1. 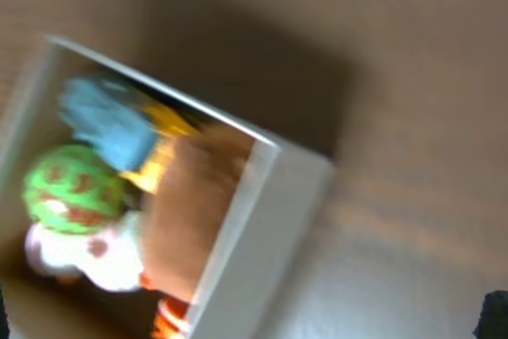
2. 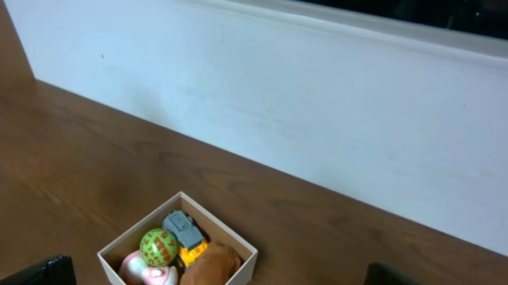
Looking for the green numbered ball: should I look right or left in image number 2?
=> left
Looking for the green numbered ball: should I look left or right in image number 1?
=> left
